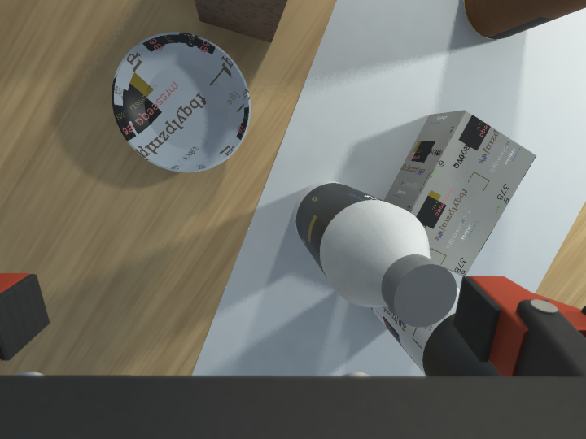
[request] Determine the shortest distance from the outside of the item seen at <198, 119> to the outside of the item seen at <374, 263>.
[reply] approximately 6.7 cm
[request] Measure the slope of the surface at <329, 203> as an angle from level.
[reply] approximately 90 degrees
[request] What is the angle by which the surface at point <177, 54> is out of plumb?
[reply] approximately 51 degrees
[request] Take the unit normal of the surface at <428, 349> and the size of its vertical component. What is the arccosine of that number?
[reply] approximately 90 degrees
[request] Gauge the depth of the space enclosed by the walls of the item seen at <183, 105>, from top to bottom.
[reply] approximately 1.8 cm
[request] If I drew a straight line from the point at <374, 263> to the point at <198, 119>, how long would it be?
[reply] approximately 17.9 cm
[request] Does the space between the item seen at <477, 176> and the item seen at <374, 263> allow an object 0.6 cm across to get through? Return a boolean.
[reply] true
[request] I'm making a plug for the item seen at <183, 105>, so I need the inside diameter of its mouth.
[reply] approximately 9.3 cm
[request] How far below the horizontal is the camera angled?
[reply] approximately 74 degrees
